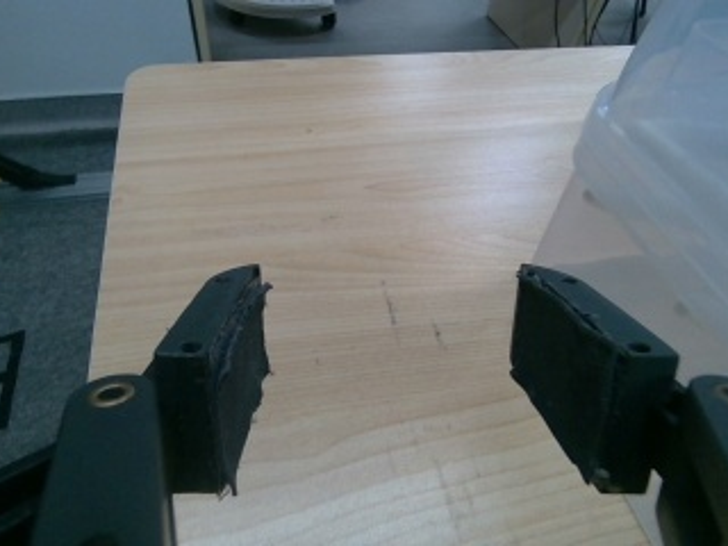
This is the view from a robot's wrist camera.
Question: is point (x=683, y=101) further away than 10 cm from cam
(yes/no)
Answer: yes

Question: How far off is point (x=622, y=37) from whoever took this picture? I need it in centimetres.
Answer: 181.5 cm

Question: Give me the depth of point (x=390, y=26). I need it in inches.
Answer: 74.4 in

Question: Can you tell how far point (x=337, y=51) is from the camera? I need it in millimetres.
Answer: 1717 mm

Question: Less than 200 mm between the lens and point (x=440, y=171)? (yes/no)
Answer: no

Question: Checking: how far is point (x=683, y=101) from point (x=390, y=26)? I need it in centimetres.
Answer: 192.6 cm

